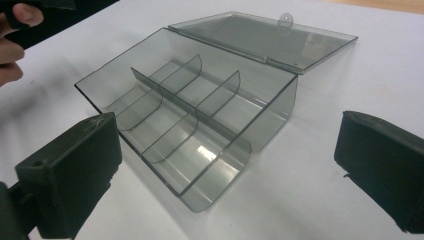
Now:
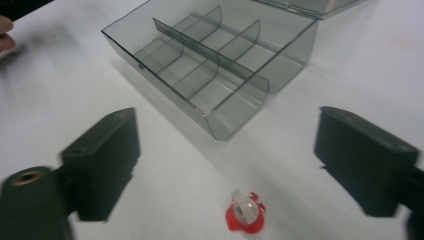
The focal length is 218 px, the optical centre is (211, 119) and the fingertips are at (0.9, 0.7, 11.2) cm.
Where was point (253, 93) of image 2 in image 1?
[235, 154]
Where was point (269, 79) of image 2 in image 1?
[251, 141]
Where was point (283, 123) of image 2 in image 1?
[268, 187]
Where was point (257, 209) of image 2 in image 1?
out of view
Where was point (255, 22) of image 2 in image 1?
[235, 73]
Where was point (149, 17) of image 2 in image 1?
[127, 66]
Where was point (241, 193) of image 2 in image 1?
out of view
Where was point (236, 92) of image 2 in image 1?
[215, 162]
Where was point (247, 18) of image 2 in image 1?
[227, 66]
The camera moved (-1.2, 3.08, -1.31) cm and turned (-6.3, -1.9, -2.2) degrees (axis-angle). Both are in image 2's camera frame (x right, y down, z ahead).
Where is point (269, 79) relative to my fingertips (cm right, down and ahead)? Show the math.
Match in image 1: (251, 141)
Lens distortion: small
Without the rotation = (251, 141) rotated by (6.3, 1.9, 2.2) degrees = (258, 119)
Shift in y = 119 - 79 = 40 px
Pixels from centre = 119 - 119 = 0 px
Depth = (focal length * move down - pixels from centre * move ahead) / shift = (218 * 3.08 - 0 * (-1.31)) / 40 = (671.44 - 0) / 40 = 671.44 / 40 = 16.8 cm
Right of the camera = (x - centre x) * depth / focal length = (269 - 211) * 16.8 / 218 = 4.5 cm
Down from the camera = (y - centre y) * depth / focal length = (79 - 119) * 16.8 / 218 = -3.1 cm
From the fingertips = (right, down, depth) - fingertips = (4.5, -3.1, 16.8) - (0.9, 0.7, 11.2) = (3.6, -3.8, 5.6) cm
If I closed now, would that point be between the fingertips? no
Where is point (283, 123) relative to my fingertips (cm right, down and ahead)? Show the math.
Match in image 1: (268, 187)
Lens distortion: small
Without the rotation = (268, 187) rotated by (6.3, 1.9, 2.2) degrees = (272, 164)
Shift in y = 164 - 123 = 41 px
Pixels from centre = 164 - 119 = 45 px
Depth = (focal length * move down - pixels from centre * move ahead) / shift = (218 * 3.08 - 45 * (-1.31)) / 41 = (671.44 - (-58.95)) / 41 = 730.39 / 41 = 17.8 cm
Right of the camera = (x - centre x) * depth / focal length = (283 - 211) * 17.8 / 218 = 5.9 cm
Down from the camera = (y - centre y) * depth / focal length = (123 - 119) * 17.8 / 218 = 0.3 cm
From the fingertips = (right, down, depth) - fingertips = (5.9, 0.3, 17.8) - (0.9, 0.7, 11.2) = (5.0, -0.4, 6.6) cm
If I closed now, would that point be between the fingertips? no
